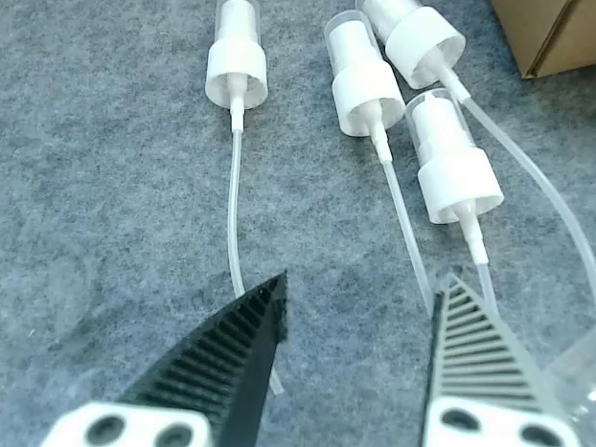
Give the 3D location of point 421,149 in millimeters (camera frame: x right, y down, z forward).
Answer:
(42, -25, 148)

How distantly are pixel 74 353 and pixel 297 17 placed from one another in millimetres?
159

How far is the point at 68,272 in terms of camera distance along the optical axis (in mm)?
164

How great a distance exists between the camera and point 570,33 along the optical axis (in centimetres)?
13.2

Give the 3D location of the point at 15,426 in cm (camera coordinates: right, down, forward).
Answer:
(-9.7, 7.0, 14.8)

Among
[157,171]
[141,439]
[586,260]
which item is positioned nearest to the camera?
[141,439]

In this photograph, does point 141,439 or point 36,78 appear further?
point 36,78

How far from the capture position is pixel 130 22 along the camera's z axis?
0.651 feet

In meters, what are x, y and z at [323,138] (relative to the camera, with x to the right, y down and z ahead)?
(0.010, -0.033, 0.167)

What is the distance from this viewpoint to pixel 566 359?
0.429ft

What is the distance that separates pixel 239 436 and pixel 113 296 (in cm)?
9.4

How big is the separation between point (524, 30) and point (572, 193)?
5.9 centimetres

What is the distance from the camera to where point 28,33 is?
20.5cm

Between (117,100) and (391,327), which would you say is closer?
(391,327)

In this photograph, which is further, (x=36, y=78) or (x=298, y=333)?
(x=36, y=78)

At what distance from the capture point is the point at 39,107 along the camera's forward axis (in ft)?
0.623

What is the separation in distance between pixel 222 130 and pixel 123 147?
0.042 meters

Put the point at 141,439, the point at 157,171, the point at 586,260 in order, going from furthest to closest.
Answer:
the point at 157,171, the point at 586,260, the point at 141,439

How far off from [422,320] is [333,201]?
51mm

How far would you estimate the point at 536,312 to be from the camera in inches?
5.40

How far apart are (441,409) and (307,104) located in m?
0.126

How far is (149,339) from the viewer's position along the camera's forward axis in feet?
0.497

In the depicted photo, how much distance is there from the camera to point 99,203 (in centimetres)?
17.1
